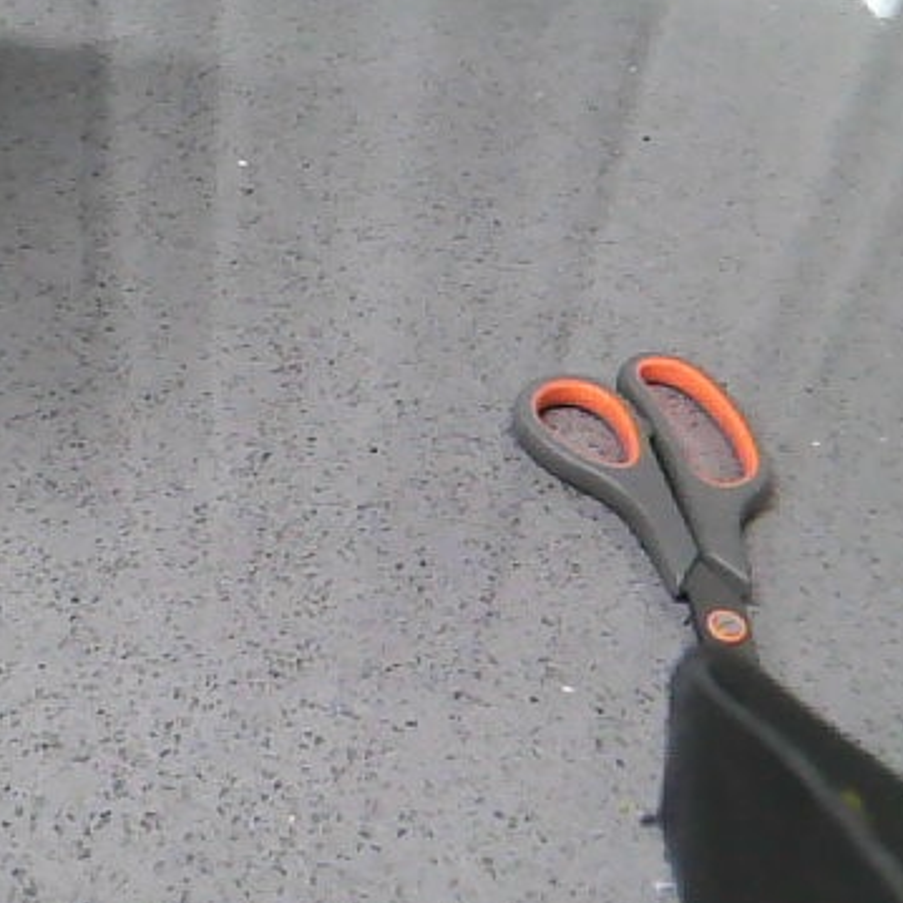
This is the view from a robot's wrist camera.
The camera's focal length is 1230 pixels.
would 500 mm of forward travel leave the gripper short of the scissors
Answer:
No.
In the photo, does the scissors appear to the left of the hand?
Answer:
No.
